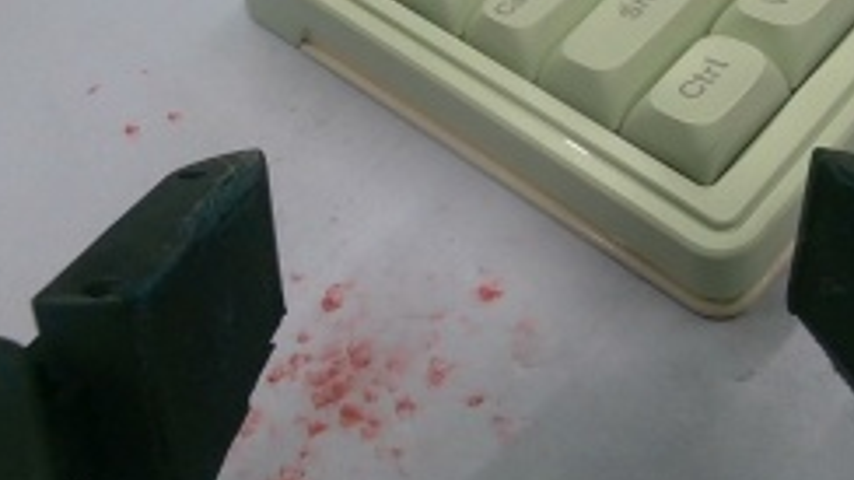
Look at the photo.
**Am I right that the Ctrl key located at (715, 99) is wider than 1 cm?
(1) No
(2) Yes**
2

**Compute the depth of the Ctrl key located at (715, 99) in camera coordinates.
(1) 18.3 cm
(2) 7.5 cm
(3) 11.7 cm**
3

